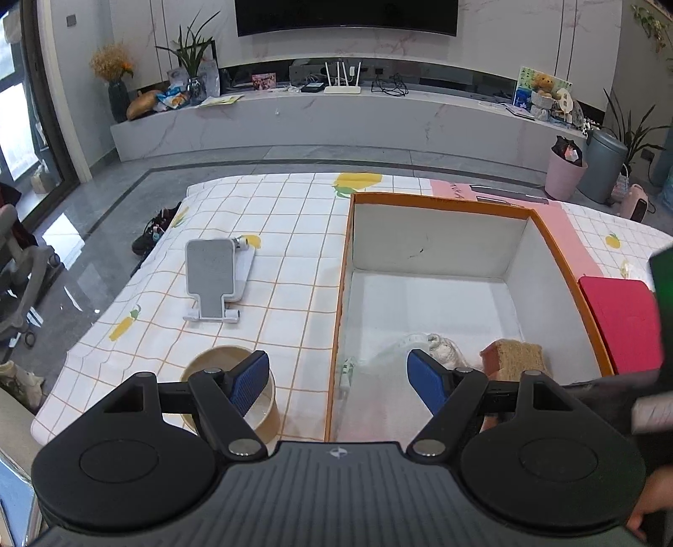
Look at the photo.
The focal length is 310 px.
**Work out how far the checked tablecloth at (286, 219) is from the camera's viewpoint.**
47.1 centimetres

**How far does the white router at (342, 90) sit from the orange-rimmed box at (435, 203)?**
149.2 centimetres

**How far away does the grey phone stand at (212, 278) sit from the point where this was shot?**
33.4 centimetres

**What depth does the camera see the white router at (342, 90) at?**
147.6 centimetres

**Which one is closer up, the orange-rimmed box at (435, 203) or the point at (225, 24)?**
The orange-rimmed box at (435, 203)

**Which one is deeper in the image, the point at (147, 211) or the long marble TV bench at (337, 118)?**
The long marble TV bench at (337, 118)

